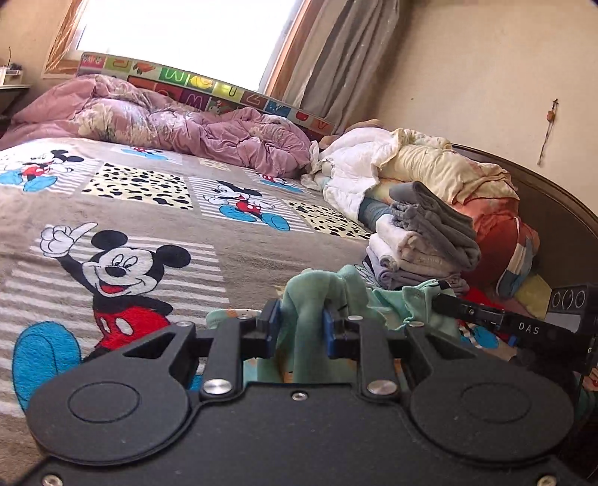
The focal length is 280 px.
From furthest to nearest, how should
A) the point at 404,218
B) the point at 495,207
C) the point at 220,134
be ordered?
the point at 220,134 → the point at 495,207 → the point at 404,218

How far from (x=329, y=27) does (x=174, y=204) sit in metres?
1.629

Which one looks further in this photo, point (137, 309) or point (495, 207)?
point (495, 207)

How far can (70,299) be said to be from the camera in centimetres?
21.8

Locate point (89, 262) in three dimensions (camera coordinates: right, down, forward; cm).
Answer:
(-27.2, 2.8, 28.5)

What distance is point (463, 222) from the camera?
0.590 meters

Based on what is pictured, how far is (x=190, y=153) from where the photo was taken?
116.6 cm

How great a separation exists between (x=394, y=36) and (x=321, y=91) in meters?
0.800

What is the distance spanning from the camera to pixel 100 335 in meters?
0.203

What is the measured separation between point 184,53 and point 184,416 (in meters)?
1.813

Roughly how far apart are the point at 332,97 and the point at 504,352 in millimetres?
1747

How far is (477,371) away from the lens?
0.057 m

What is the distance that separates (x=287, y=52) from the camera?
4.856ft

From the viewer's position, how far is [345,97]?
171.6 cm

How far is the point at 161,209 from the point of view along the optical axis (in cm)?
52.4

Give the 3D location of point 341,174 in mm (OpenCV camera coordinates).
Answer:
(180, -292, 1197)

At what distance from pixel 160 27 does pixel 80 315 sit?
1.702 metres

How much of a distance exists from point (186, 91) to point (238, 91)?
30.6 centimetres

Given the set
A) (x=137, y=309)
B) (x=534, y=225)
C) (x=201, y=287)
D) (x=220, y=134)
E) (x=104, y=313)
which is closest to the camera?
(x=104, y=313)

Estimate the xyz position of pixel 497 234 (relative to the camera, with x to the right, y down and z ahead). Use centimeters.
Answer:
(62.9, -1.9, 73.0)

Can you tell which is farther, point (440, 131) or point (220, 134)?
point (440, 131)

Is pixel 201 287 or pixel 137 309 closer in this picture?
pixel 137 309

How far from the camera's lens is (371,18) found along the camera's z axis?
4.775 ft
